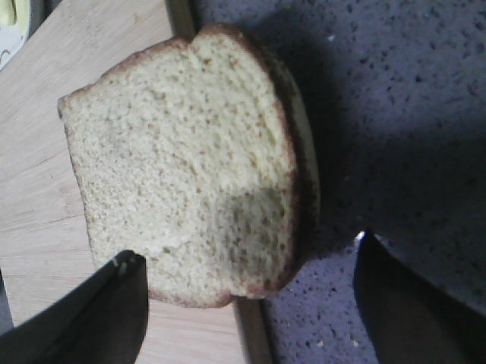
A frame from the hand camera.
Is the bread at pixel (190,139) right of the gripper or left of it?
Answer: Left, that's it.
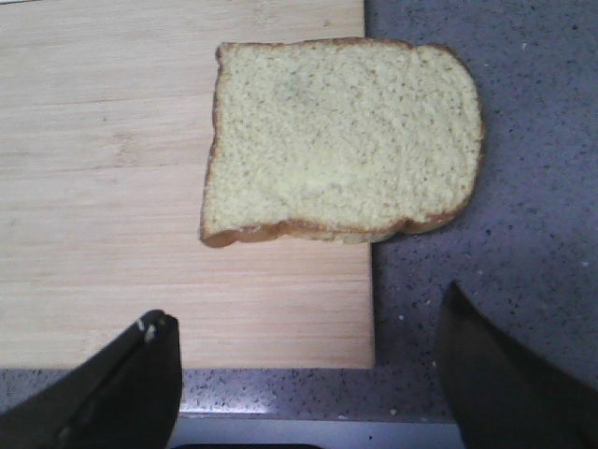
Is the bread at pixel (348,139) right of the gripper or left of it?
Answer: Right, that's it.
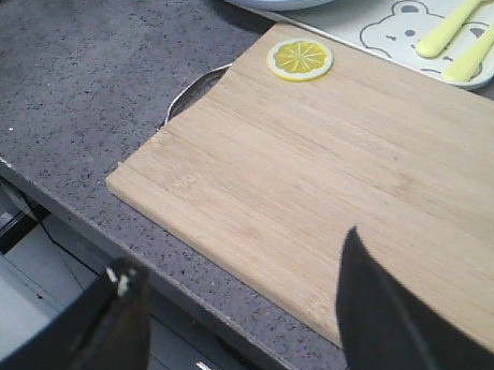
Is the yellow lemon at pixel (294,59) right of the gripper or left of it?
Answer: Right, that's it.
